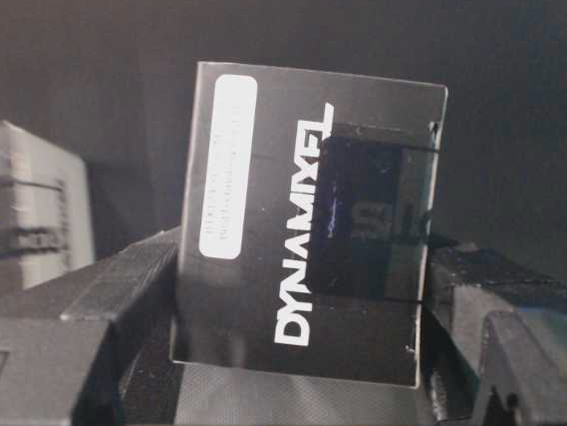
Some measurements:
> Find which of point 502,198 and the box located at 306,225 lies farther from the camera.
point 502,198
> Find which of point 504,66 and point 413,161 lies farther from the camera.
point 504,66
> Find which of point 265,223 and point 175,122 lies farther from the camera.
point 175,122
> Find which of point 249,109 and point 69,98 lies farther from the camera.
point 69,98
